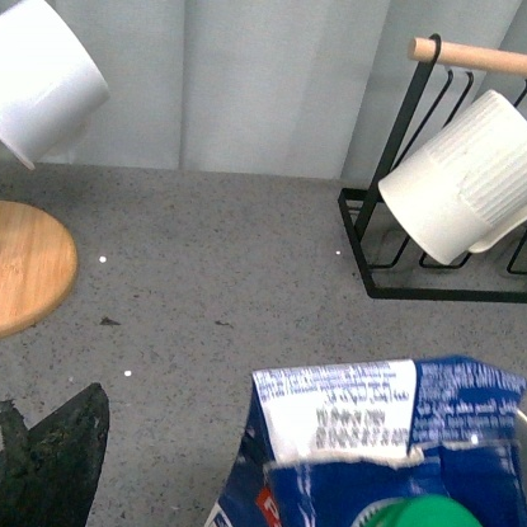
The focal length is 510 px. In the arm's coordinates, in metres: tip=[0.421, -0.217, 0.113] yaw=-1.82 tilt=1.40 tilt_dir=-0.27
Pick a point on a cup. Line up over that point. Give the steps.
Cup: at (483, 177)
Where the gripper would land: (318, 411)
Error right in the image ~ 0.135 m
Error up in the image ~ 0.240 m
Image right, in the arm's axes = (cos(yaw), sin(yaw)) = (cos(-1.82), sin(-1.82)) = (-0.247, -0.969)
Image up, in the arm's axes = (-sin(yaw), cos(yaw)) = (0.969, -0.247)
Move = error right * image right + error up * image up = 0.135 * (-0.247, -0.969) + 0.240 * (0.969, -0.247) = (0.199, -0.190) m
New position = tip + move = (0.421, -0.217) + (0.199, -0.190) = (0.620, -0.407) m
Distance to move = sqrt(0.199**2 + (-0.190)**2) = 0.275 m
Lined up already (within 0.02 m)? 0.275 >= 0.02, so no
